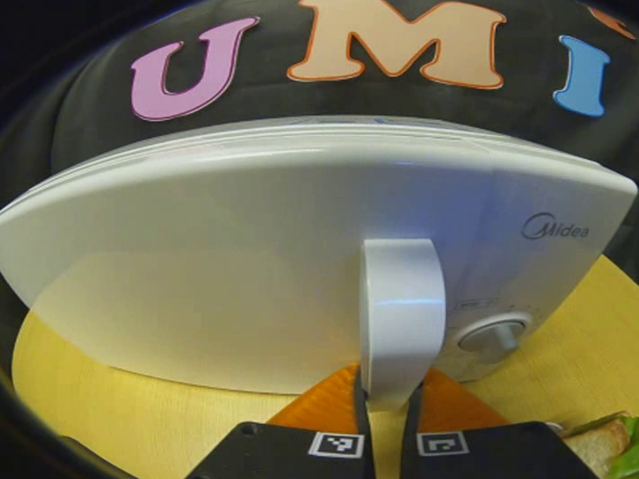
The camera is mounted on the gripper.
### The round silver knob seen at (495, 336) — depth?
Around 0.124 meters

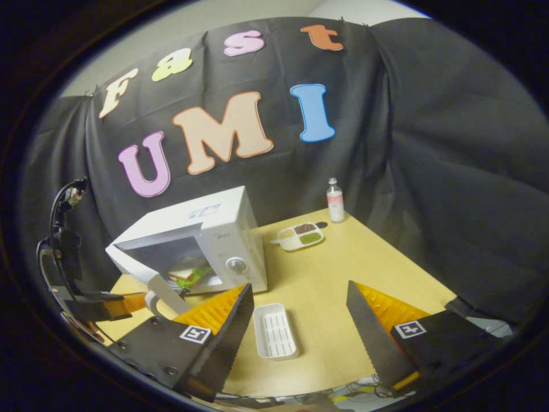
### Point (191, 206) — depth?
Around 0.515 meters

